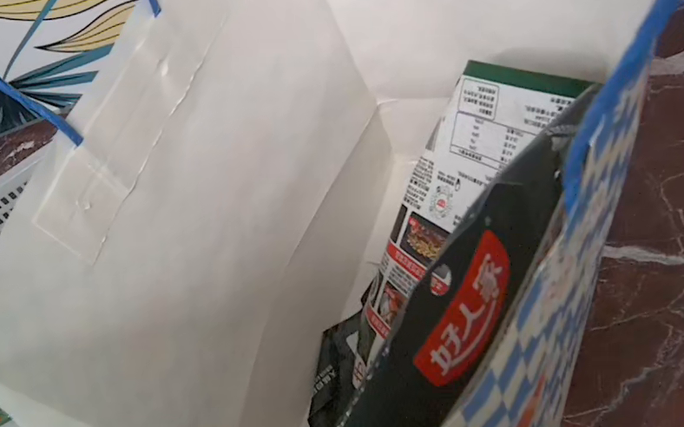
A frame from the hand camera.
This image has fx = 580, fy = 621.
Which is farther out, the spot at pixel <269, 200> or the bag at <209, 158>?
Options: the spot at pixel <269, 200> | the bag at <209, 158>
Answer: the spot at pixel <269, 200>
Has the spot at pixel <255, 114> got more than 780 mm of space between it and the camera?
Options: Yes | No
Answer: No
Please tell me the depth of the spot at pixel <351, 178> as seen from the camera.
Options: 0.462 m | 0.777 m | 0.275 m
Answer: 0.462 m
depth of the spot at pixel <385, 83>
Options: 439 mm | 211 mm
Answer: 439 mm
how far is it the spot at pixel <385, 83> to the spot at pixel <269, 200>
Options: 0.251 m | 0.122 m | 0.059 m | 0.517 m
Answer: 0.122 m
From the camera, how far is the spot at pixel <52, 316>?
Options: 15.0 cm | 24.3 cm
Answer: 24.3 cm
